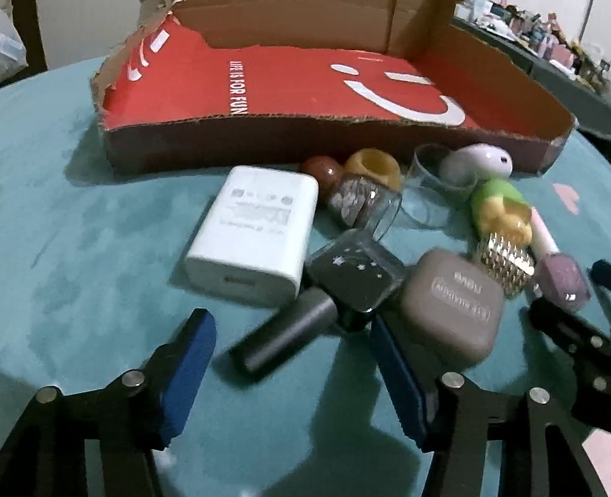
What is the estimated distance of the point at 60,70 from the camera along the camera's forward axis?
0.295 meters

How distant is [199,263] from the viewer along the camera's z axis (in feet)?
0.377

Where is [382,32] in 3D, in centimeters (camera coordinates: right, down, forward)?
(10.6, -28.4, 33.9)

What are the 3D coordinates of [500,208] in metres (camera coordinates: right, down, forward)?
(0.108, -0.021, 0.150)

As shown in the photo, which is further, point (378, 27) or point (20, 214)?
point (378, 27)

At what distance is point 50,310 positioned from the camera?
0.107 metres

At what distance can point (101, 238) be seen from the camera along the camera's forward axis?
0.136 metres

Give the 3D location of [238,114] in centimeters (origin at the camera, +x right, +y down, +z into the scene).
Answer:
(-3.3, -6.5, 14.3)

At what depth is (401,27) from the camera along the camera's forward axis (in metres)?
0.332

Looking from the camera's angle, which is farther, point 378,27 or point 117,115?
point 378,27

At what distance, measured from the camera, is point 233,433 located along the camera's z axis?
0.094 metres

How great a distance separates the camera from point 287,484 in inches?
3.33

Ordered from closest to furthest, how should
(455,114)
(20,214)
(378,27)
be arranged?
(20,214)
(455,114)
(378,27)

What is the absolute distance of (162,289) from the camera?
12.5 centimetres

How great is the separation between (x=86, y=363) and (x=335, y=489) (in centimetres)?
10.5

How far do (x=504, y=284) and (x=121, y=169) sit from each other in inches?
8.58

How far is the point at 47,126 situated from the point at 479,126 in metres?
0.419

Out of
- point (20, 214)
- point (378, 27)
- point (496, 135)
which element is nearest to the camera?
point (20, 214)

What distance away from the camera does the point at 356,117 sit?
0.155 m

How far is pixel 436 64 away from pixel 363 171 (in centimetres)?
30.9

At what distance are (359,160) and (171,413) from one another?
0.152 metres

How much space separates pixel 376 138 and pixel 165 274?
13.3 centimetres

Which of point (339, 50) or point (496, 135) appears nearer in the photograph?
point (496, 135)
